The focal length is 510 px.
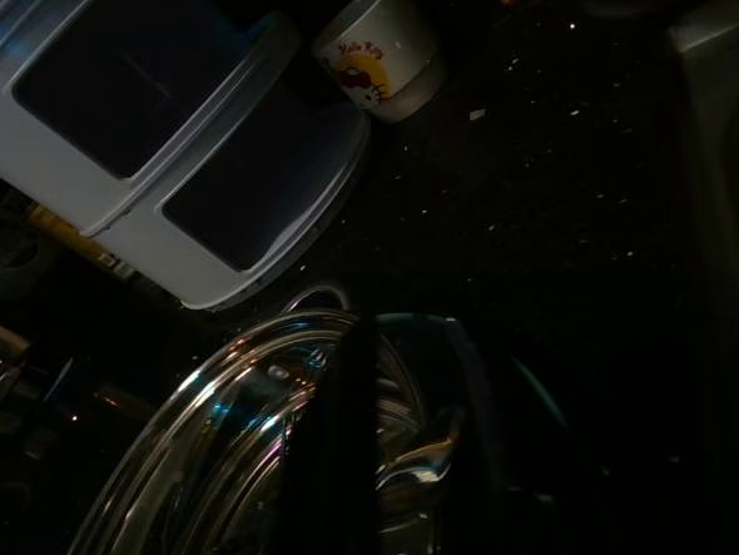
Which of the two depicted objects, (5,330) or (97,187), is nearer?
(97,187)

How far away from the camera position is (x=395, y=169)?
0.361 m

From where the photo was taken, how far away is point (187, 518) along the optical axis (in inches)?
8.63

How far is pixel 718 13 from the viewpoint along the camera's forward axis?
261 millimetres

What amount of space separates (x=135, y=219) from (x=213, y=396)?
172 millimetres

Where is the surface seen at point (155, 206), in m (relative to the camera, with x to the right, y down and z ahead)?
(-0.139, -0.047, 0.331)

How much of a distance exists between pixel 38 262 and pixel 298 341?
1.863 feet

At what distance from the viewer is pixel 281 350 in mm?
212

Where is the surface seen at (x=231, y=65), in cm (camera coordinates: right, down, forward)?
(-9.1, -13.9, 33.0)

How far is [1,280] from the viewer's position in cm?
59.9

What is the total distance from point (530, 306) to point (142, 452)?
0.178 m

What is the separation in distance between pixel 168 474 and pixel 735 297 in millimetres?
236

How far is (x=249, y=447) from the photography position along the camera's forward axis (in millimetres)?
226

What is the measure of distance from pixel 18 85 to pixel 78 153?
1.76 inches

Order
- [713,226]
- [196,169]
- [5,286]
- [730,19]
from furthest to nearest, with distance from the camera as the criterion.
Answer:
[5,286] → [196,169] → [730,19] → [713,226]

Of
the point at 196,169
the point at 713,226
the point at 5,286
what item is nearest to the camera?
the point at 713,226

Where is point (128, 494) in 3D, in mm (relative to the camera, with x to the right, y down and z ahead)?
(-102, 92, 218)

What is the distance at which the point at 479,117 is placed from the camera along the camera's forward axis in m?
0.329

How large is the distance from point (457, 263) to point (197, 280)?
0.214m

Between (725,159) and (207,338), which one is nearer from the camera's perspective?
(725,159)

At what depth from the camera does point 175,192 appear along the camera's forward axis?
34.3 centimetres

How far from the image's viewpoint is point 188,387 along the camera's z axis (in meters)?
0.227

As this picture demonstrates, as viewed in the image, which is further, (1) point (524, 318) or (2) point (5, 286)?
(2) point (5, 286)
